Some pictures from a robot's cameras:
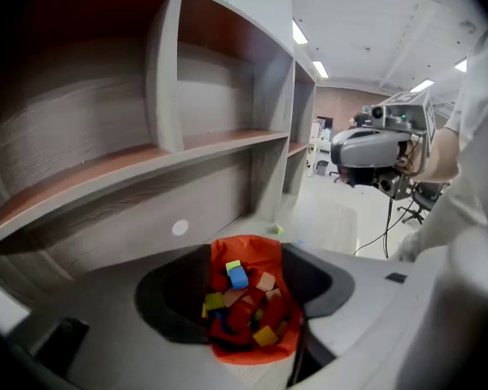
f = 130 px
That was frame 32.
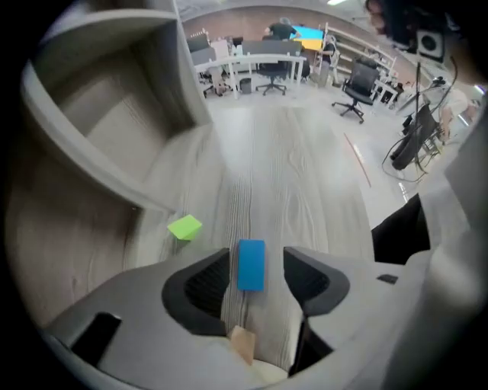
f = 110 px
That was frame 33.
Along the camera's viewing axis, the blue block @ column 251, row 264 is 12.4 cm out.
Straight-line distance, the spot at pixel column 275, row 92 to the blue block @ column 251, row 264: 239.3 cm.
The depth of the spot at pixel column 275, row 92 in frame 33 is 160.9 cm.
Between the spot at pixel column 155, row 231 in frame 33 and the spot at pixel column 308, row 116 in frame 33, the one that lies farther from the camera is the spot at pixel column 308, row 116 in frame 33.
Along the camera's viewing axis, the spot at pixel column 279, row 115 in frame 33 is 26.1 cm out.
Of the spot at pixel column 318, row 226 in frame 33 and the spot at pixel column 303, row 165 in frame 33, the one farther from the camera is the spot at pixel column 303, row 165 in frame 33.
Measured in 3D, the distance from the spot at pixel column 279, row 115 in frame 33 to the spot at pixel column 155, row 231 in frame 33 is 37.0 cm.
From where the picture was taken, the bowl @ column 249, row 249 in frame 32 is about 22.2 cm away.
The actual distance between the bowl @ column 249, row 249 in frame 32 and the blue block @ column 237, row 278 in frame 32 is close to 6.0 cm.
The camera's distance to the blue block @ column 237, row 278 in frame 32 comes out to 21.9 cm.
